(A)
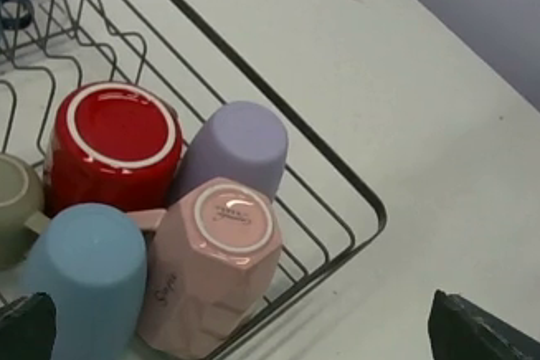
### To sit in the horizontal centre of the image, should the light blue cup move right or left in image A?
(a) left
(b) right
b

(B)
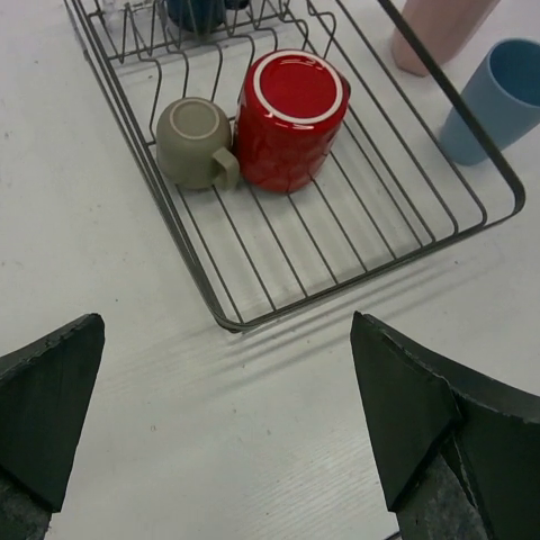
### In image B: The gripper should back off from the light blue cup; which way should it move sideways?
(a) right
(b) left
b

